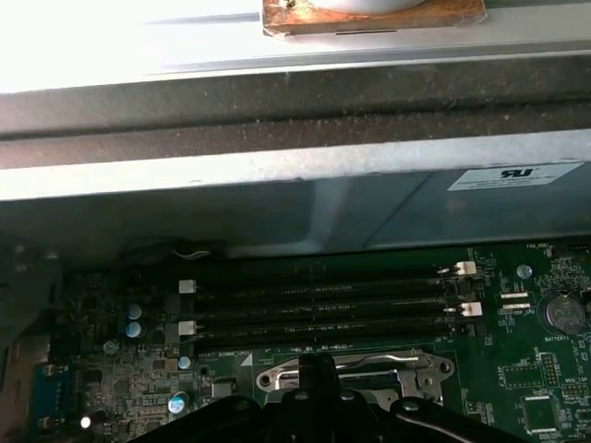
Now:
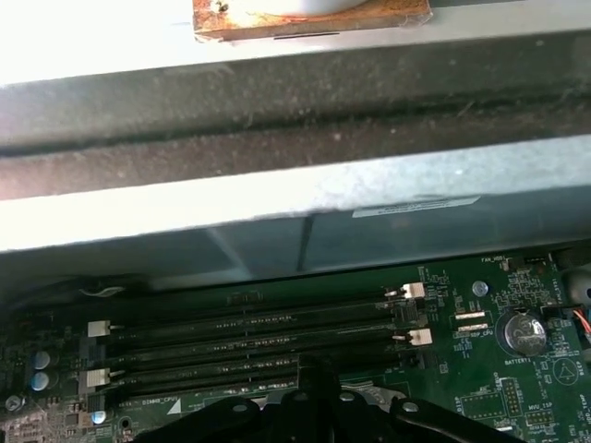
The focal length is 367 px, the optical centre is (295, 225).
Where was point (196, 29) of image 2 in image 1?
[265, 23]
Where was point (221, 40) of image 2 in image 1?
[287, 34]
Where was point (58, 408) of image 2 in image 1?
[146, 354]
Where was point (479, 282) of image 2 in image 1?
[524, 266]
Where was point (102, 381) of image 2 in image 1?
[191, 331]
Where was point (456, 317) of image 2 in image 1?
[501, 295]
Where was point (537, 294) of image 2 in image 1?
[578, 280]
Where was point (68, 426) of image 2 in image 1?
[155, 370]
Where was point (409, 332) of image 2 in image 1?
[461, 305]
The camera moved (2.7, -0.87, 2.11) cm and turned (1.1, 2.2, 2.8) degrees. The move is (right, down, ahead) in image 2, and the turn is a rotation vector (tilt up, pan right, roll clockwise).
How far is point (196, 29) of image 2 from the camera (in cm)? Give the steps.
Same point in image 1: (265, 23)
Lens distortion: small
Corrected for the turn = (265, 23) rotated by (-1.1, -2.2, -2.8) degrees = (242, 33)
Shift in x = 242 - 196 = 46 px
Pixels from centre = 242 - 295 = -53 px
Depth = (focal length · move right - pixels from centre · move ahead) / shift = (367 · 2.7 - (-53) · 2.11) / 46 = (990.9 - (-111.83)) / 46 = 1102.73 / 46 = 24.0 cm
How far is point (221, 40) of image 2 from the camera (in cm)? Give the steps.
Same point in image 1: (287, 34)
Lens distortion: small
Corrected for the turn = (287, 34) rotated by (-1.1, -2.2, -2.8) degrees = (264, 43)
Shift in x = 264 - 221 = 43 px
Pixels from centre = 264 - 295 = -31 px
Depth = (focal length · move right - pixels from centre · move ahead) / shift = (367 · 2.7 - (-31) · 2.11) / 43 = (990.9 - (-65.41)) / 43 = 1056.31 / 43 = 24.6 cm
